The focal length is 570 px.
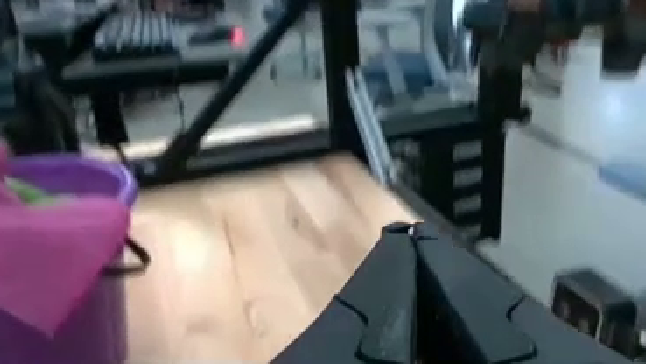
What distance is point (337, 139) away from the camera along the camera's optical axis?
0.601 meters

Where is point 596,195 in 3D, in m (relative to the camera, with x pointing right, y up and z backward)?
(0.987, -0.048, -1.990)

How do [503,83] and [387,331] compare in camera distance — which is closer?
[387,331]

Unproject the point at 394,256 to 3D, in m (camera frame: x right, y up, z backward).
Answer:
(0.011, -0.012, -0.090)

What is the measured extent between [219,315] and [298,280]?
0.060 meters

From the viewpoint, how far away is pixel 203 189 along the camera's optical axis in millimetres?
539

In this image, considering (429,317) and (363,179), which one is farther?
(363,179)

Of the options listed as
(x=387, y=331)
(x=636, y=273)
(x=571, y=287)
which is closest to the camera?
(x=387, y=331)

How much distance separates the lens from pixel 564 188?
2.051m

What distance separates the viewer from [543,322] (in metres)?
0.067

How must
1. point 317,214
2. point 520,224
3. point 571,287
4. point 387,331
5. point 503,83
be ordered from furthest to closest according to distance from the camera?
point 520,224
point 503,83
point 317,214
point 571,287
point 387,331

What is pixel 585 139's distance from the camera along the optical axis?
7.937 feet

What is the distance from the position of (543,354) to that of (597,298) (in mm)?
321

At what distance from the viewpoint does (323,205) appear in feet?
1.638

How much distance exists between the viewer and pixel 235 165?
0.571 metres

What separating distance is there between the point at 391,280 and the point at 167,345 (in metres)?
0.309

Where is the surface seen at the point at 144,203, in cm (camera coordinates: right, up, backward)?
(-15.9, -1.9, -52.0)

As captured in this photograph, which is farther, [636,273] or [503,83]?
[636,273]

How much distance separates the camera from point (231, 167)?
0.570 meters

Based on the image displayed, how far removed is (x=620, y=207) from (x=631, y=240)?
212 mm

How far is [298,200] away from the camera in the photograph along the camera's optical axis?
0.511 meters

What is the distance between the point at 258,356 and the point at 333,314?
11.42 inches

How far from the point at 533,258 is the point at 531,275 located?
0.086m
